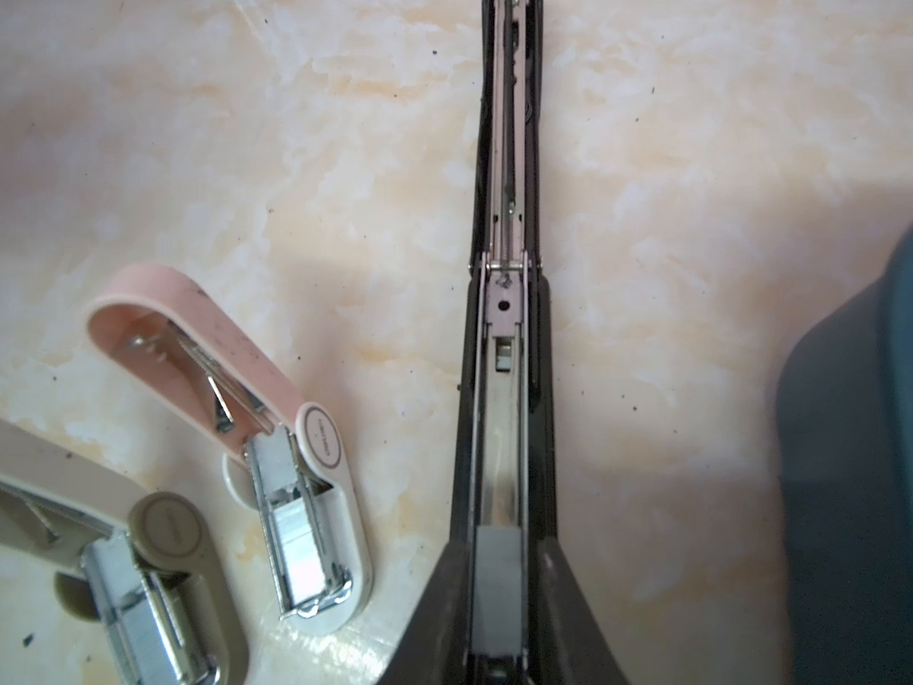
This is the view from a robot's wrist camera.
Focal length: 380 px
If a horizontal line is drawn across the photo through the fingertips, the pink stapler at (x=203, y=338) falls above it.
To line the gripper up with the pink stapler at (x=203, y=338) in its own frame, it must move 1.8 inches up.
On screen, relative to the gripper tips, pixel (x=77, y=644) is lower.
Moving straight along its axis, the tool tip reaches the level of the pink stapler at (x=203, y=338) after 1.0 inches.
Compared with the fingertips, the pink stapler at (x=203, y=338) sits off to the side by 2.9 inches to the left.
